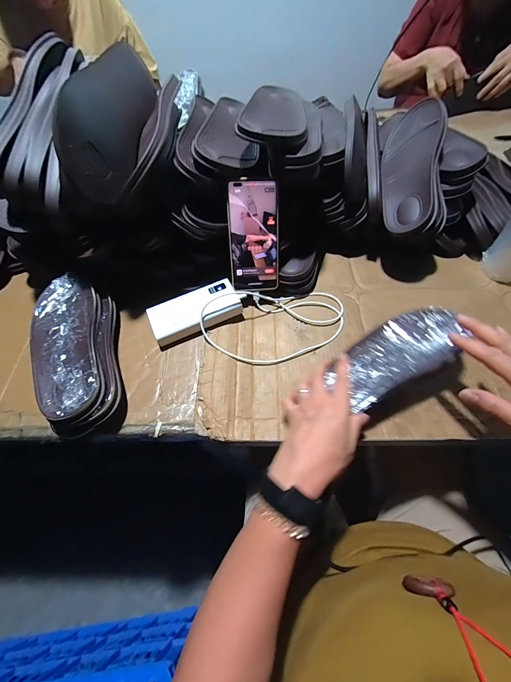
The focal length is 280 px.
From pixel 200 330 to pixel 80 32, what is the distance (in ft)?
3.702

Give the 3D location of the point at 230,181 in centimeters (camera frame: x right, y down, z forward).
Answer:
(-3.6, -23.0, 40.3)

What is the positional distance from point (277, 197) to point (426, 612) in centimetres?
48.2

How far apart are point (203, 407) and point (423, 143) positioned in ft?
1.825

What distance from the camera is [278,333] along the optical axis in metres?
0.460

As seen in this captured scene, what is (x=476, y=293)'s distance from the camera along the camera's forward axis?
48.0 centimetres

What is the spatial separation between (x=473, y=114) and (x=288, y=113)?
80.2 cm

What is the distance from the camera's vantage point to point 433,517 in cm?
43.1

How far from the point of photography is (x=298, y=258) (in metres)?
0.498

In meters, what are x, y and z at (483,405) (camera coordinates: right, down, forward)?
(0.233, 0.066, 0.285)

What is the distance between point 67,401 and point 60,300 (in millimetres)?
198

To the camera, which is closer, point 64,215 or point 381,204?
point 64,215

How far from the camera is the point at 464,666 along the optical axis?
0.172 meters

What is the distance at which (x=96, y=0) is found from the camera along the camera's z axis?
83.1 cm

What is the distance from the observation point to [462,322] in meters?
0.323

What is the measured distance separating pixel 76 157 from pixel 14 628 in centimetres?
142.2

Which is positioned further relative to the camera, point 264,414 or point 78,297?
point 78,297

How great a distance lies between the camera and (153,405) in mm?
397

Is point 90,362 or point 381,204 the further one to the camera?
point 381,204

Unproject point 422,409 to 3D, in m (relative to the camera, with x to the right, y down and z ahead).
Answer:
(0.230, 0.095, 0.385)

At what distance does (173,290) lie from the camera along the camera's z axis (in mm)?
506
